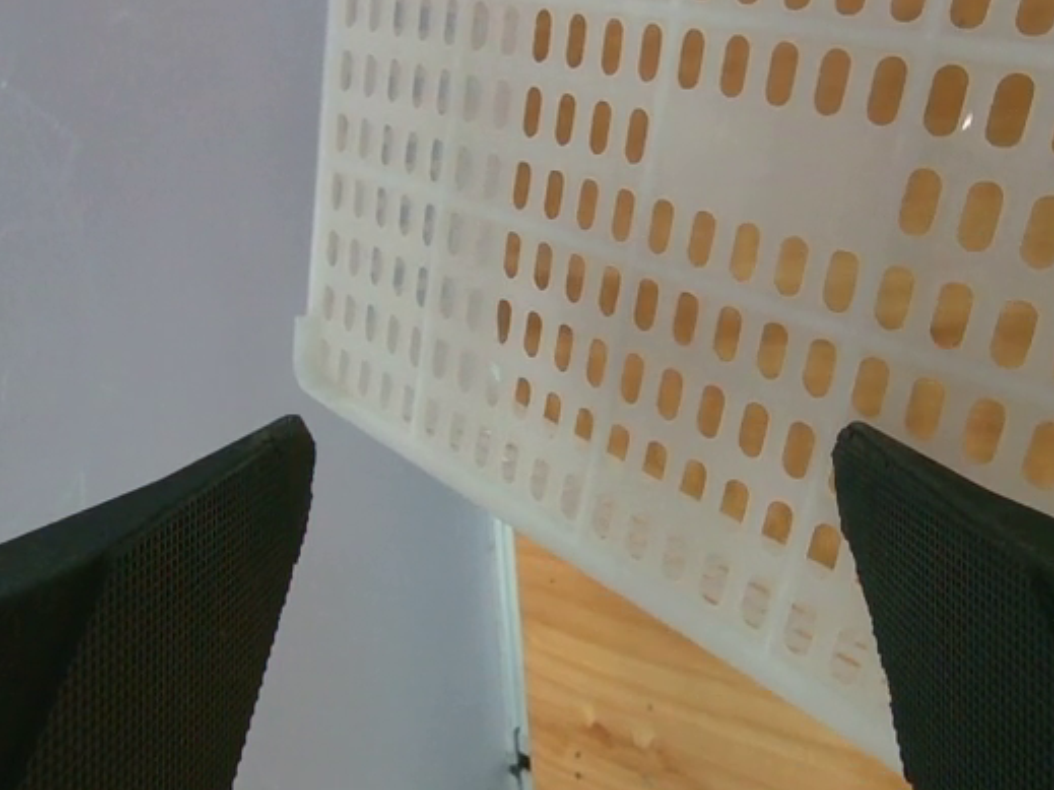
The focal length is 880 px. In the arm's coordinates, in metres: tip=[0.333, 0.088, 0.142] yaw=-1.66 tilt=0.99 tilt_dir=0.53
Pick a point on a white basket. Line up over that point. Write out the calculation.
White basket: pixel (951, 179)
Where the gripper would land: (705, 400)
Gap right in the image ≈ 0.045 m
Gap up in the image ≈ 0.044 m
Image right, in the arm's axes = (cos(yaw), sin(yaw)) = (cos(-1.66), sin(-1.66)) = (-0.089, -0.996)
Image up, in the arm's axes = (-sin(yaw), cos(yaw)) = (0.996, -0.089)
Move = gap right * image right + gap up * image up = 0.045 * (-0.089, -0.996) + 0.044 * (0.996, -0.089) = (0.040, -0.049) m
Target = tip + move = (0.333, 0.088) + (0.040, -0.049) = (0.373, 0.039) m
Length of the move = sqrt(0.040^2 + (-0.049)^2) = 0.063 m
Lined up before the move (within 0.02 m)? 0.063 >= 0.02, so no
